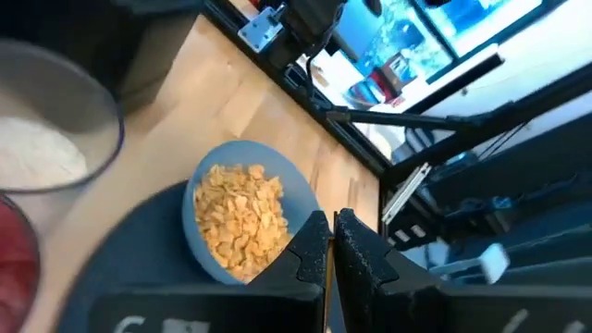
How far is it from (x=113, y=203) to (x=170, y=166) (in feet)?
0.255

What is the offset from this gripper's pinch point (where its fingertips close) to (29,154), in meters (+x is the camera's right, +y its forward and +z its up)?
(-0.174, 0.071, 0.028)

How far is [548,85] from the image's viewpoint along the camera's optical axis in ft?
1.635

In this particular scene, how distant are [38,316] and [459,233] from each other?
32.32 inches

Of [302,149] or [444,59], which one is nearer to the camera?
[302,149]

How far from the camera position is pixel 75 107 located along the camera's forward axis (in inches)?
7.20

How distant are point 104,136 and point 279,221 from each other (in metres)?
0.232

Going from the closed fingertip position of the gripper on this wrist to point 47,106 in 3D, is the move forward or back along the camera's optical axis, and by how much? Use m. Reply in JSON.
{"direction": "forward", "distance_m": 0.073}

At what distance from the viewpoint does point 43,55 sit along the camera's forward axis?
16.1 cm

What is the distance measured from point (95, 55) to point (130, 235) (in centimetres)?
16.2

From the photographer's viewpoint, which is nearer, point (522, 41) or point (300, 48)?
point (300, 48)

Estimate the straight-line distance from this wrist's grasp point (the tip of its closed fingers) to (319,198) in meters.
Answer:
0.411

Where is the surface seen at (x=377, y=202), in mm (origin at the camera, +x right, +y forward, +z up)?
(173, 657, -70)

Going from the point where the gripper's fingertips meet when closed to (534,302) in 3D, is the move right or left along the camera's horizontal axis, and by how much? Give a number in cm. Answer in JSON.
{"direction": "right", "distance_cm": 1.8}

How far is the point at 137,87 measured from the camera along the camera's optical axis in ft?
0.976

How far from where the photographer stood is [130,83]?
0.278m

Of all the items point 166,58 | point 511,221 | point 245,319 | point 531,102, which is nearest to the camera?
point 245,319

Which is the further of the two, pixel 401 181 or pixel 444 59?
pixel 444 59

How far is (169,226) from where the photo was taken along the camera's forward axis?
1.029ft

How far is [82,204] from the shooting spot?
10.75 inches

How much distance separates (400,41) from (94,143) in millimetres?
3583

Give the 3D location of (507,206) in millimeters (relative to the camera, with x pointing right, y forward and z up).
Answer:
(482, 685, -84)

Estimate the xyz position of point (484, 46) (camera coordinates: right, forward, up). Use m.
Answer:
(1.883, 3.008, 1.255)

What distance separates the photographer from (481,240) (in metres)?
0.748

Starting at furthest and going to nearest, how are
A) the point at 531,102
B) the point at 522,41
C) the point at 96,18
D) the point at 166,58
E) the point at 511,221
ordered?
1. the point at 522,41
2. the point at 511,221
3. the point at 531,102
4. the point at 166,58
5. the point at 96,18

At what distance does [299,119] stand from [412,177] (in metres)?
0.281

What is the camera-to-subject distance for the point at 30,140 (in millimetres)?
185
